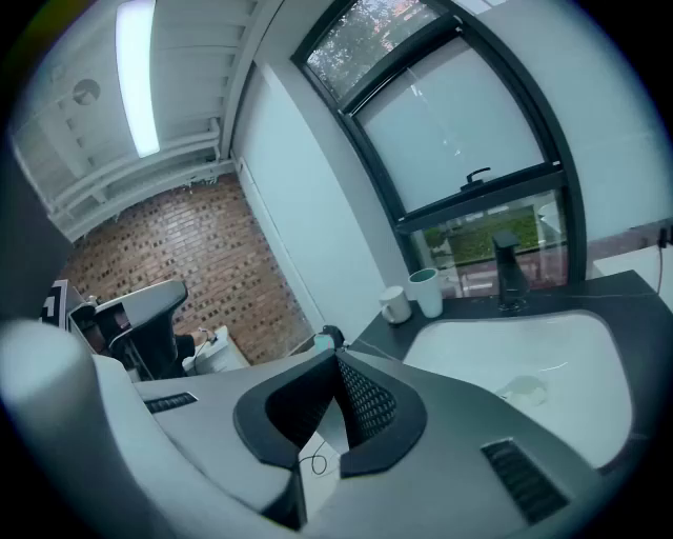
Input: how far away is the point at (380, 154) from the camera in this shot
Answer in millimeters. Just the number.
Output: 936
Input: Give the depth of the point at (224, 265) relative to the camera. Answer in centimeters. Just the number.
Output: 173.6
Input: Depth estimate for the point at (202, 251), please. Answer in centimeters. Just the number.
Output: 159.3
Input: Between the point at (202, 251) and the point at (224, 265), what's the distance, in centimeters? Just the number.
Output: 32.9
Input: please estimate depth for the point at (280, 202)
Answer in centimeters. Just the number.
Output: 138.7
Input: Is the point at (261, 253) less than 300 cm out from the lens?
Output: yes
